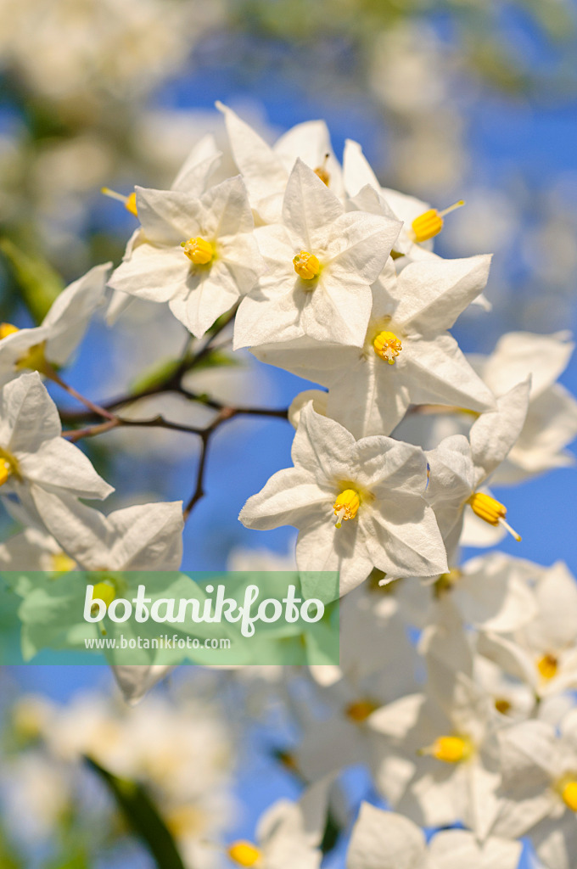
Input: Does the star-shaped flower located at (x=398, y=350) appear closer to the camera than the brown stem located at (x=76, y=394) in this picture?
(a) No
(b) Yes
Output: b
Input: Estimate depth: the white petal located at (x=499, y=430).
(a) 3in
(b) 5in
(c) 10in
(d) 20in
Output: b
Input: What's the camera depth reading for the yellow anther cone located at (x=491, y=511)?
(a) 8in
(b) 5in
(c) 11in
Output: b
